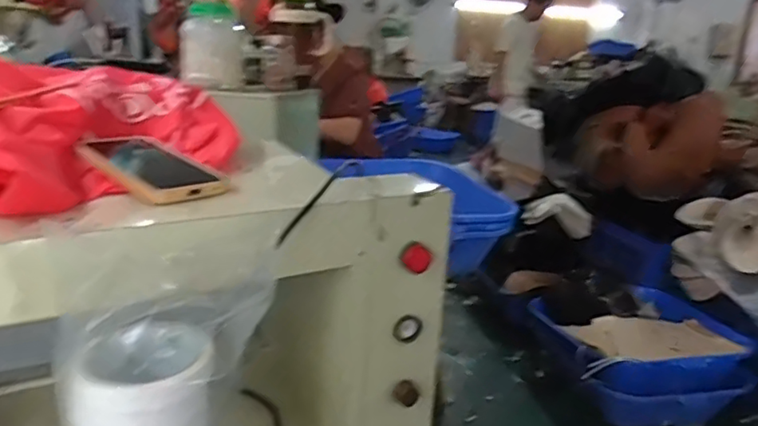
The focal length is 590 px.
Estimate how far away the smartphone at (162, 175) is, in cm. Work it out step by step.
Opposite edges: (76, 148), (230, 188)
Physical size across the view ≈ 15.0 cm
Size in the image = √((230 - 76)² + (188 - 148)²) = 159 px
Depth = focal length · physical size / size in the image = 590 · 15.0 / 159 = 55.7 cm
